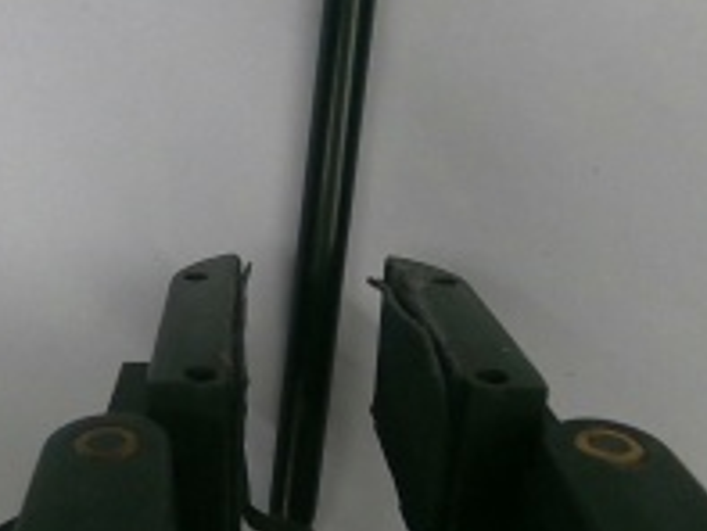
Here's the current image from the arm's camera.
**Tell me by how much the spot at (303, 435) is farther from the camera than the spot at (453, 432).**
Approximately 1.6 inches.

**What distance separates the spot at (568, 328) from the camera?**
Approximately 5.0 inches.

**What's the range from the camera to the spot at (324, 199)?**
Approximately 4.5 inches.

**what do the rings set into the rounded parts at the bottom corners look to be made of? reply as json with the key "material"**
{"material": "brass-like metal"}

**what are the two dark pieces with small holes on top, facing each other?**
gripper fingers

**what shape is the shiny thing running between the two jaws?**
long, thin and straight

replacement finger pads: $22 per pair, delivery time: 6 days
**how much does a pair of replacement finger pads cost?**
a pair of replacement finger pads costs $22.

